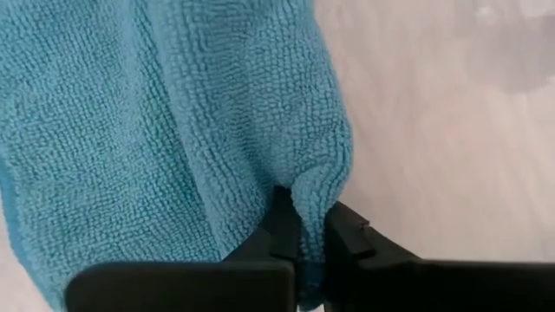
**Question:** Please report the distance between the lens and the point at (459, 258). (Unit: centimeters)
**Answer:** 11.1 cm from the camera.

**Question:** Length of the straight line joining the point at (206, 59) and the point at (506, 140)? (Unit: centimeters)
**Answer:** roughly 11.9 cm

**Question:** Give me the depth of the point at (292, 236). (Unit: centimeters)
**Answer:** Approximately 6.9 cm.

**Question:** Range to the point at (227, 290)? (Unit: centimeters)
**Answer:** I'd estimate 3.6 cm.

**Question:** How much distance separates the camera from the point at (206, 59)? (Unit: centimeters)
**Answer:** Close to 9.6 cm.

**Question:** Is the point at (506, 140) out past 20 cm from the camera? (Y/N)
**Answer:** N

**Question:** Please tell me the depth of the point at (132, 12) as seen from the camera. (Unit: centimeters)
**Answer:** I'd estimate 10.0 cm.

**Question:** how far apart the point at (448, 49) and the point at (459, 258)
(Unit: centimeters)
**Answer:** roughly 8.2 cm

